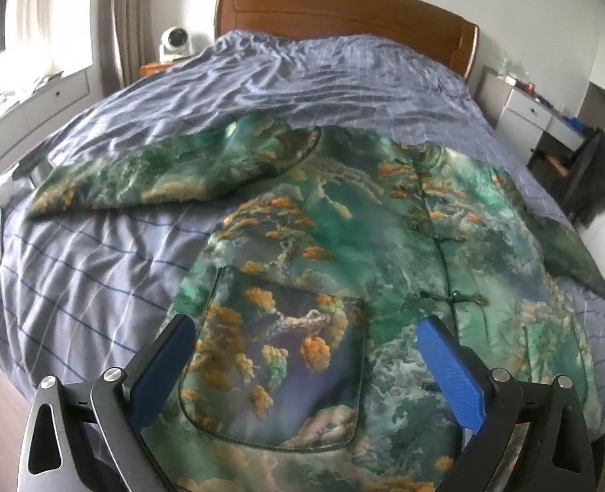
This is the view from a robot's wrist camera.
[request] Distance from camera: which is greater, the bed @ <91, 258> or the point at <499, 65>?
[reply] I'd go with the point at <499, 65>.
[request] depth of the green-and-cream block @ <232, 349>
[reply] I don't see any green-and-cream block in this image.
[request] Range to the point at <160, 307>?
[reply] Depth: 22.2 centimetres.
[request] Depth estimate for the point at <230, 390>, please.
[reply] Its depth is about 16.7 centimetres.
